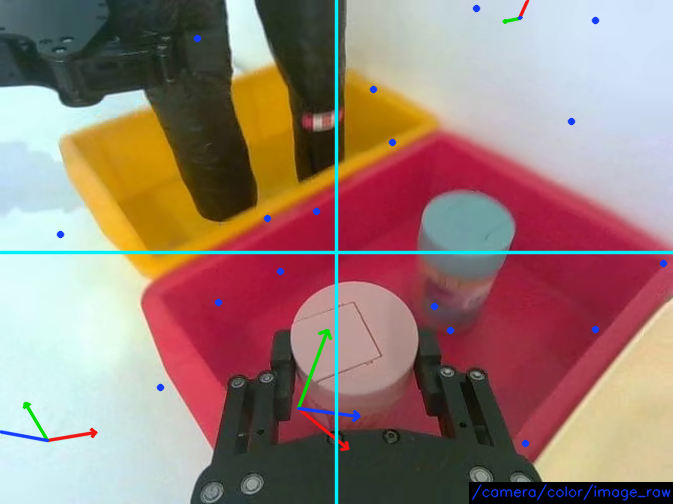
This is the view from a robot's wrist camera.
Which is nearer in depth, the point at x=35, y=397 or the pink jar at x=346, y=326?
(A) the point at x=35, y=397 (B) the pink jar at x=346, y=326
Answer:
B
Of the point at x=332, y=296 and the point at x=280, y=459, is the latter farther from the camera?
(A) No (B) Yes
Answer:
A
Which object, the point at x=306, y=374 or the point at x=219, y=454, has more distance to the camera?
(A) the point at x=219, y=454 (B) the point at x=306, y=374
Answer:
B
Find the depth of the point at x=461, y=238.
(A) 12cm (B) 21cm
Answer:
B
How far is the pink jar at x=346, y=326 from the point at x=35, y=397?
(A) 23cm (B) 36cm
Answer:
A
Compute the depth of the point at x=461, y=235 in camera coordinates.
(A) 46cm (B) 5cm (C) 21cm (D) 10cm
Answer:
C
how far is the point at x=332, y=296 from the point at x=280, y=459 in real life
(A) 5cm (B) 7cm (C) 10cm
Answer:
B
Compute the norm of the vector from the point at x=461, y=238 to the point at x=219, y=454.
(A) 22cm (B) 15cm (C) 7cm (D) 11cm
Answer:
B
